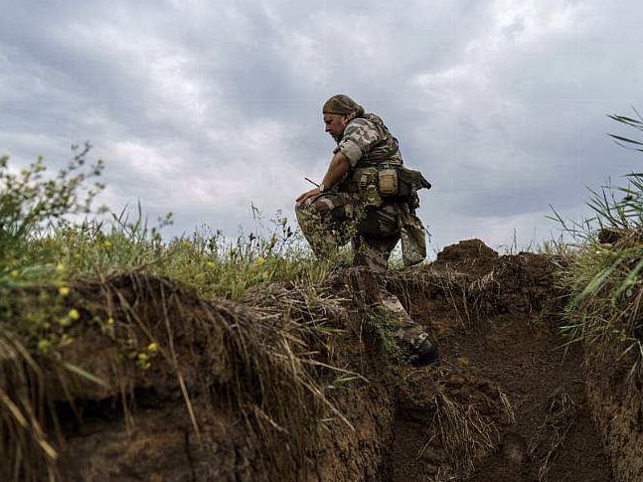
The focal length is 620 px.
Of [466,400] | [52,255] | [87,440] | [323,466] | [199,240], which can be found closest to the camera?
[87,440]

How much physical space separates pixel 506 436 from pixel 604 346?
3.79 feet

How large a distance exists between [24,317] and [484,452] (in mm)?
3324

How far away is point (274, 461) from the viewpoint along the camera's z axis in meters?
2.45

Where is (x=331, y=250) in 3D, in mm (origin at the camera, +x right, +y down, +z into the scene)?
(70, 69, 4306)

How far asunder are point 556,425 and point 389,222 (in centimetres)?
215

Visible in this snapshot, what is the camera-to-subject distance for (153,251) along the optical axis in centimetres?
284

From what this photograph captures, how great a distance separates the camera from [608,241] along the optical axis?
3807 mm

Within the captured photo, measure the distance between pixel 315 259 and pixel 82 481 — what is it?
2515mm

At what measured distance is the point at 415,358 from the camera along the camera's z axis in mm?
4299

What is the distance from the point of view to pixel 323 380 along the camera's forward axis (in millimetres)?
3022

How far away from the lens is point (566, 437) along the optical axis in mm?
4152

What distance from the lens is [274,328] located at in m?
2.59

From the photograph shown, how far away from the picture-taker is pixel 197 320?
222cm

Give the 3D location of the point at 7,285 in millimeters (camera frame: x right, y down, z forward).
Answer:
(-914, 131, 1860)

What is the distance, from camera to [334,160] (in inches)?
204

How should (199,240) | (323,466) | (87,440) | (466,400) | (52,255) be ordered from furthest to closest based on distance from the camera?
(466,400) → (199,240) → (323,466) → (52,255) → (87,440)

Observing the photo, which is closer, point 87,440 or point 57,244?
point 87,440

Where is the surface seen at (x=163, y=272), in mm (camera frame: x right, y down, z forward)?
(-643, 130, 2573)

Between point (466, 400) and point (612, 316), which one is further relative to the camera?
point (466, 400)

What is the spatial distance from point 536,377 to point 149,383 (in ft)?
11.8

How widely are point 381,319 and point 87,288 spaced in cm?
227

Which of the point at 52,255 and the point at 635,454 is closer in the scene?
the point at 52,255
